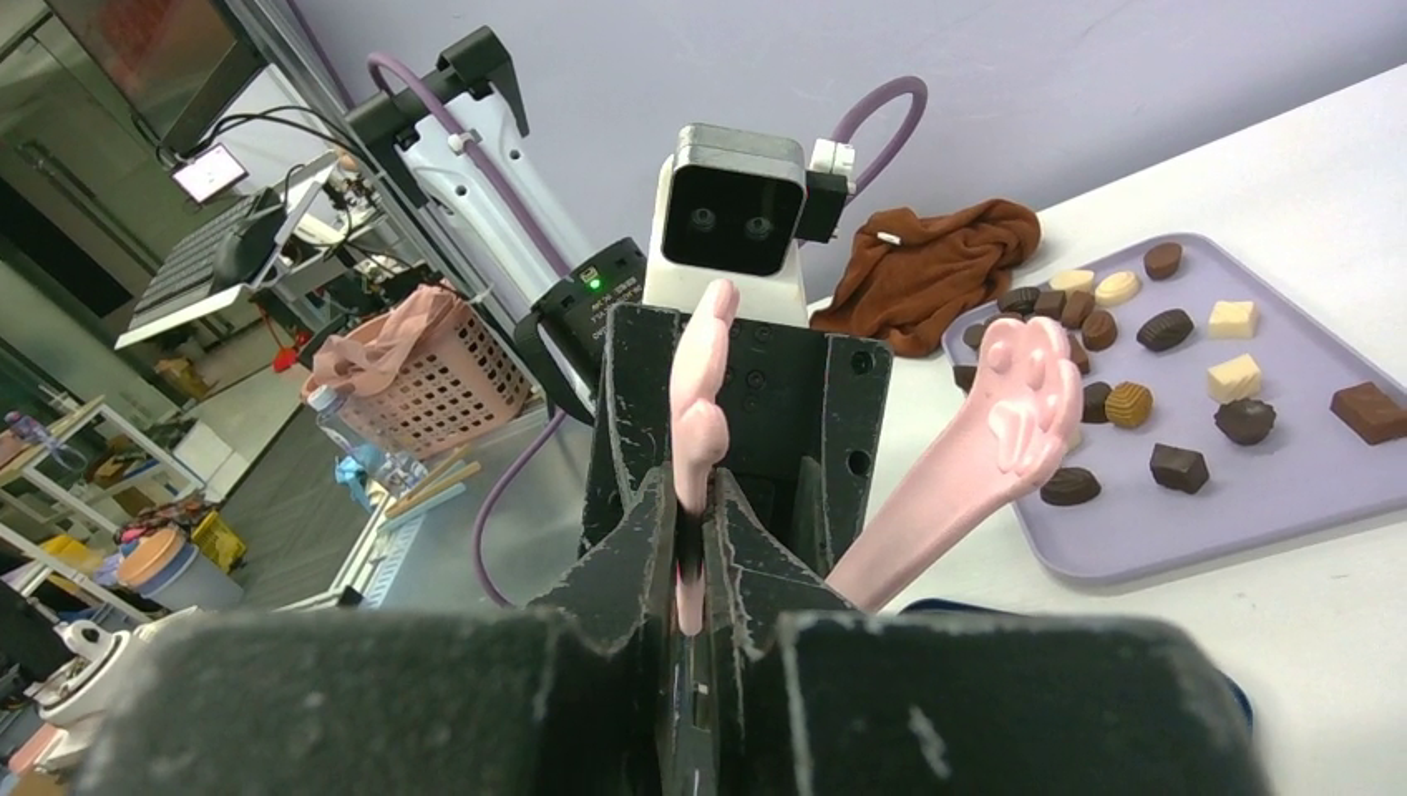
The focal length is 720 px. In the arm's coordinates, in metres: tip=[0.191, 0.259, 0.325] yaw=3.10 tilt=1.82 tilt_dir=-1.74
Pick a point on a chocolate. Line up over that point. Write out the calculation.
Chocolate: pixel (1180, 465)
Spot straight below the gripper: below the picture
Error right in the picture: about 0.176 m
Error up in the picture: about 0.215 m
Picture right, in the arm's axes = (cos(yaw), sin(yaw)) = (cos(3.10), sin(3.10)) = (-0.999, 0.042)
Picture up, in the arm's axes = (-sin(yaw), cos(yaw)) = (-0.042, -0.999)
Move = error right * picture right + error up * picture up = 0.176 * (-0.999, 0.042) + 0.215 * (-0.042, -0.999) = (-0.185, -0.207) m
New position = tip + move = (0.191, 0.259) + (-0.185, -0.207) = (0.006, 0.052) m
Length of the move = sqrt((-0.185)^2 + (-0.207)^2) = 0.278 m
Lined up already (within 0.02 m)? 0.278 >= 0.02, so no
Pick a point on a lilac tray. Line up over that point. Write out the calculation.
Lilac tray: pixel (1296, 485)
Spot straight below the gripper: below the picture
Error right in the picture: about 0.226 m
Error up in the picture: about 0.194 m
Picture right, in the arm's axes = (cos(yaw), sin(yaw)) = (cos(3.10), sin(3.10)) = (-0.999, 0.042)
Picture up, in the arm's axes = (-sin(yaw), cos(yaw)) = (-0.042, -0.999)
Move = error right * picture right + error up * picture up = 0.226 * (-0.999, 0.042) + 0.194 * (-0.042, -0.999) = (-0.234, -0.184) m
New position = tip + move = (0.191, 0.259) + (-0.234, -0.184) = (-0.043, 0.075) m
Length of the move = sqrt((-0.234)^2 + (-0.184)^2) = 0.298 m
Lined up already (within 0.02 m)? 0.298 >= 0.02, so no
